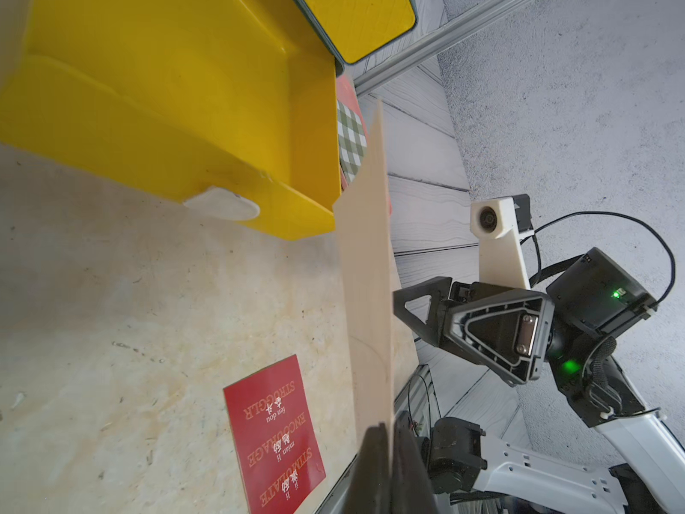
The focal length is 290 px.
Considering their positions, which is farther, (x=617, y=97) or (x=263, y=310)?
(x=617, y=97)

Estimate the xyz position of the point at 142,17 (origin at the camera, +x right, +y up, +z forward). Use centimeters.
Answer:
(-12.6, 14.3, 21.0)

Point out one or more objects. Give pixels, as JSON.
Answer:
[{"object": "yellow drawer", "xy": [158, 102]}]

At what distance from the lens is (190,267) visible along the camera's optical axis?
0.885 ft

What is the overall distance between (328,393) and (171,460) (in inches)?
7.90

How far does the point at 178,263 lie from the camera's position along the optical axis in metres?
0.262

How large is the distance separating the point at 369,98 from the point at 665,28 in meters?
0.608

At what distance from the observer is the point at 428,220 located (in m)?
0.717

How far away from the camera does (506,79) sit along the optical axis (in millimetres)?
624

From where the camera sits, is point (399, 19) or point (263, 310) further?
point (263, 310)

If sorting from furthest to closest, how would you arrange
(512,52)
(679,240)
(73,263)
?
1. (512,52)
2. (679,240)
3. (73,263)

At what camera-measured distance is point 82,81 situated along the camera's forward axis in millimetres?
115

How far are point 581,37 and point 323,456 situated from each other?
0.861m

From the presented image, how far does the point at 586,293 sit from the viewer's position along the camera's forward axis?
226 millimetres

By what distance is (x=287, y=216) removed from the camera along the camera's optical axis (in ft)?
0.753

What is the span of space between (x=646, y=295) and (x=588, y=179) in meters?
0.471

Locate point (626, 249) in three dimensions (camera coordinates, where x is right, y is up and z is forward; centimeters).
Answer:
(58.6, 1.5, 52.6)

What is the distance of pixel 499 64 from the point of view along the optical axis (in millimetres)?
630
